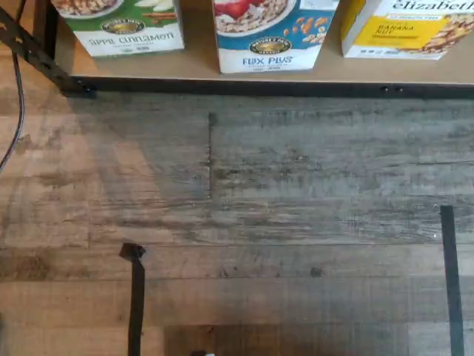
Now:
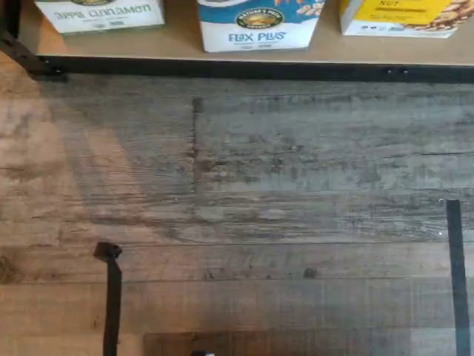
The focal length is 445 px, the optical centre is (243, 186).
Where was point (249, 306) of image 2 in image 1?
[260, 302]
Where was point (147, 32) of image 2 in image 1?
[169, 55]
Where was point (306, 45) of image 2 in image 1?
[311, 67]
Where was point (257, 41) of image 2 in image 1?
[267, 64]
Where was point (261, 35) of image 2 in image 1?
[271, 59]
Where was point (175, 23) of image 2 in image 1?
[195, 47]
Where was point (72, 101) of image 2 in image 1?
[100, 116]
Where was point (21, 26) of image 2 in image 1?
[56, 50]
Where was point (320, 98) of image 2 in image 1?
[324, 113]
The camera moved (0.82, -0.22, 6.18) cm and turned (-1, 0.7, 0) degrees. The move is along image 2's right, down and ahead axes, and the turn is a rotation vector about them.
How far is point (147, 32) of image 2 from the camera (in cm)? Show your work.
Match in image 1: (169, 55)
Lens distortion: small
Without the rotation = (169, 55) rotated by (1, -0.7, 0) degrees = (163, 46)
Shift in x = 163 - 147 = 16 px
Pixels from centre = 163 - 243 = -80 px
Depth = (focal length * move right - pixels from centre * move ahead) / shift = (445 * 0.82 - (-80) * 6.18) / 16 = (364.9 - (-494.4)) / 16 = 859.3 / 16 = 53.7 cm
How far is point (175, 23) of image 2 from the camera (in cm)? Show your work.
Match in image 1: (195, 47)
Lens distortion: small
Without the rotation = (195, 47) rotated by (1, -0.7, 0) degrees = (189, 38)
Shift in y = 38 - 23 = 15 px
Pixels from centre = 38 - 186 = -148 px
Depth = (focal length * move down - pixels from centre * move ahead) / shift = (445 * (-0.22) - (-148) * 6.18) / 15 = (-97.9 - (-914.64)) / 15 = 816.74 / 15 = 54.4 cm
